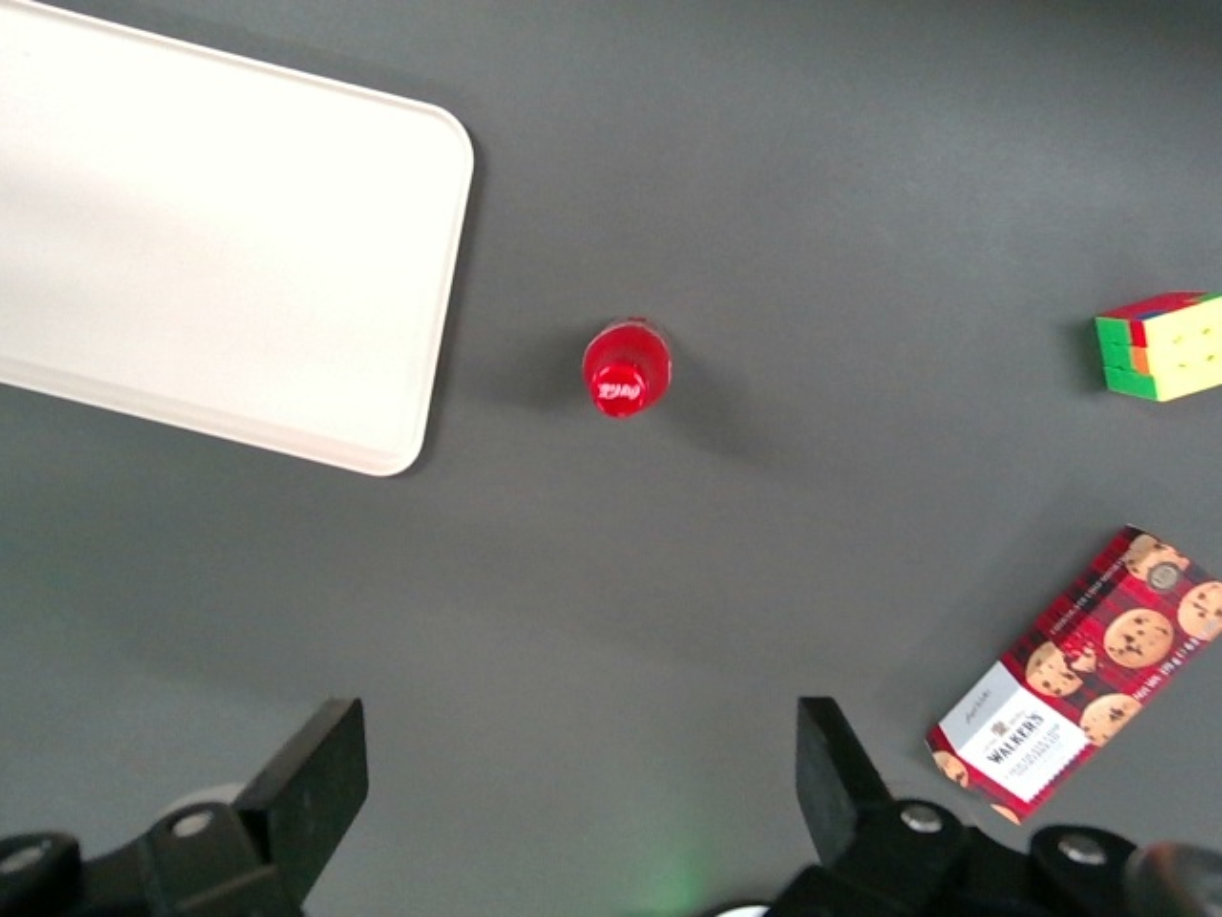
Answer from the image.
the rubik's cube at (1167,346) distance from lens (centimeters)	47.0
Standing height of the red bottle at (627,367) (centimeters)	18.7
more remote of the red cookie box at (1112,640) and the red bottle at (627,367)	red cookie box
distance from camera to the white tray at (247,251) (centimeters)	53.0
